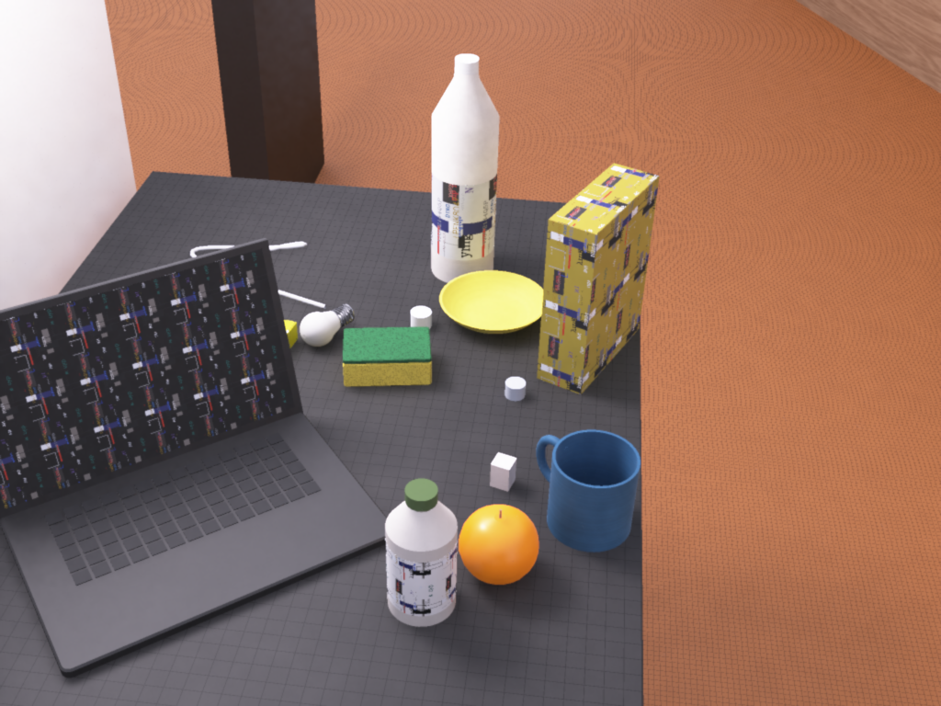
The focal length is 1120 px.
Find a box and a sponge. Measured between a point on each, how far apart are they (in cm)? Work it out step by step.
Box: at (595, 276), depth ≈ 127.6 cm
Sponge: at (387, 357), depth ≈ 135.3 cm
Gap across the image ≈ 26.0 cm
Depth gap = 135.3 − 127.6 = 7.7 cm
Straight-line distance = √(gap across the image² + depth gap²) = √(26.0² + 7.7²) = 27.1 cm
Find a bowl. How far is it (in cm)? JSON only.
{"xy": [493, 301], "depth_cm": 152.4}
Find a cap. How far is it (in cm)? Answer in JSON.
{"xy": [515, 389], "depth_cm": 134.5}
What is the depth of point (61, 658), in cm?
101.7
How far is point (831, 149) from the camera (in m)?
3.943
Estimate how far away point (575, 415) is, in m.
1.335
